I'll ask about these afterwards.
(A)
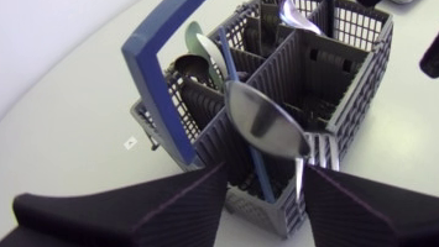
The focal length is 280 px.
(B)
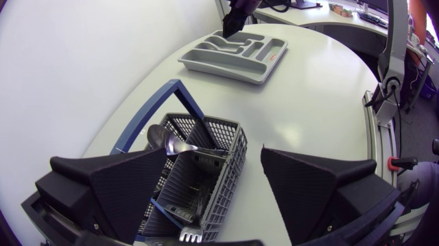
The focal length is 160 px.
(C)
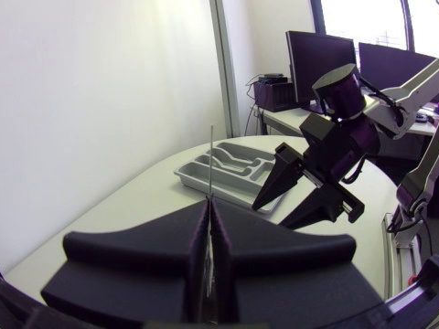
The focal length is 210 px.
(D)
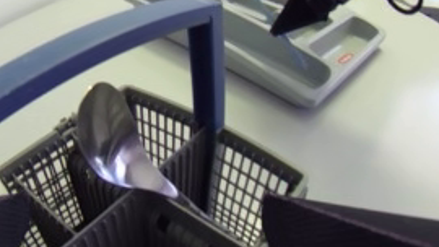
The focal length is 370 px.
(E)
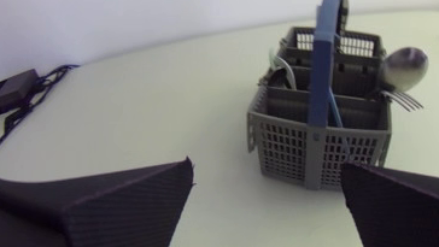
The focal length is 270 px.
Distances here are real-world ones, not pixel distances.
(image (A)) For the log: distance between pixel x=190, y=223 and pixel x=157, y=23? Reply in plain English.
A string stretched from pixel x=190, y=223 to pixel x=157, y=23 would measure 0.093m.
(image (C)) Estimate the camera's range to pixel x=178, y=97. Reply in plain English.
As far as I can tell, pixel x=178, y=97 is 0.996m from the camera.
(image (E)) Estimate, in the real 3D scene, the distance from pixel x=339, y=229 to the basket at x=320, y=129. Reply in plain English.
Between pixel x=339, y=229 and the basket at x=320, y=129, the distance is 0.132m.
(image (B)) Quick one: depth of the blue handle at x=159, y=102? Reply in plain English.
The distance between the camera and the blue handle at x=159, y=102 comes out to 0.169m.
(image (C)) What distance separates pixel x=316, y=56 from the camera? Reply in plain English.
Pixel x=316, y=56 lies at roughly 1.099m from the camera.
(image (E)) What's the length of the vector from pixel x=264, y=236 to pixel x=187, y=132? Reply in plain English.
Pixel x=264, y=236 and pixel x=187, y=132 are 0.220m apart.
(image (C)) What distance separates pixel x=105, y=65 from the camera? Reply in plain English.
Seen from the camera, pixel x=105, y=65 lies at a depth of 0.615m.
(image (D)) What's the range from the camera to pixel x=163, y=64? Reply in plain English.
Relative to the camera, pixel x=163, y=64 sits at a depth of 0.509m.
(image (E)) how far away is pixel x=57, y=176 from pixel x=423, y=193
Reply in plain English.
In the real scene, pixel x=423, y=193 and pixel x=57, y=176 are separated by 0.523m, point to point.
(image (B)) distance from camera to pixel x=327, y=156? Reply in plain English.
The range from the camera to pixel x=327, y=156 is 0.251m.
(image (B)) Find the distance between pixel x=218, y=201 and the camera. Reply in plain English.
Along the camera's viewing axis, pixel x=218, y=201 is 0.189m out.
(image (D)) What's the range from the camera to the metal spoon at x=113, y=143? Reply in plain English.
From the lens, the metal spoon at x=113, y=143 is about 0.170m away.
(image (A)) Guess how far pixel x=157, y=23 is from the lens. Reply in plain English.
Pixel x=157, y=23 is at a depth of 0.125m.
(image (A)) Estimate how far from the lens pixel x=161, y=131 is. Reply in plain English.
Measured from the camera, pixel x=161, y=131 is 0.164m away.
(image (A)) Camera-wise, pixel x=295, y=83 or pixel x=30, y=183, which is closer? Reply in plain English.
Of pixel x=295, y=83 and pixel x=30, y=183, the lower depth value goes to pixel x=295, y=83.
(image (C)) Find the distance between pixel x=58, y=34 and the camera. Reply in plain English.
The depth at pixel x=58, y=34 is 0.415m.
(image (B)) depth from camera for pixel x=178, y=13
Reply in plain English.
The range from the camera to pixel x=178, y=13 is 0.786m.
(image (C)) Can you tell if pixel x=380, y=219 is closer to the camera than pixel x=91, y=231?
Yes
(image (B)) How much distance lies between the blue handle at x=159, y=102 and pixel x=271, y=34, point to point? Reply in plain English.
The distance from the blue handle at x=159, y=102 to pixel x=271, y=34 is 0.707m.
